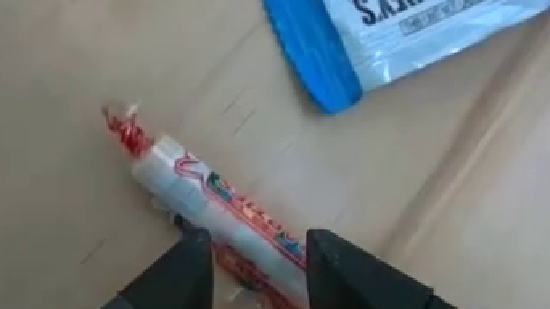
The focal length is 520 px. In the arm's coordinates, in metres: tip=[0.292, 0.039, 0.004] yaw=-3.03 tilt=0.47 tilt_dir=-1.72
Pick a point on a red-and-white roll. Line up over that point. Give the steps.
Red-and-white roll: pixel (209, 193)
Where the gripper would land: (257, 248)
Gap right in the image ≈ -0.010 m
Gap up in the image ≈ 0.012 m
Image right, in the arm's axes = (cos(yaw), sin(yaw)) = (cos(-3.03), sin(-3.03)) = (-0.994, -0.111)
Image up, in the arm's axes = (-sin(yaw), cos(yaw)) = (0.111, -0.994)
Move = gap right * image right + gap up * image up = -0.010 * (-0.994, -0.111) + 0.012 * (0.111, -0.994) = (0.011, -0.011) m
Target = tip + move = (0.292, 0.039) + (0.011, -0.011) = (0.303, 0.028) m
Distance to move = sqrt(0.011^2 + (-0.011)^2) = 0.016 m
Lined up before moving (within 0.02 m)? 0.016 < 0.02, so yes
